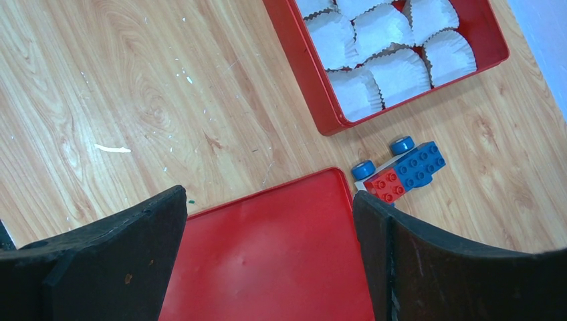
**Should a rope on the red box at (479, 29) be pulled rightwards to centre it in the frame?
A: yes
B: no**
B: no

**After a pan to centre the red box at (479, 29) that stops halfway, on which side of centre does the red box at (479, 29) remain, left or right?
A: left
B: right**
B: right

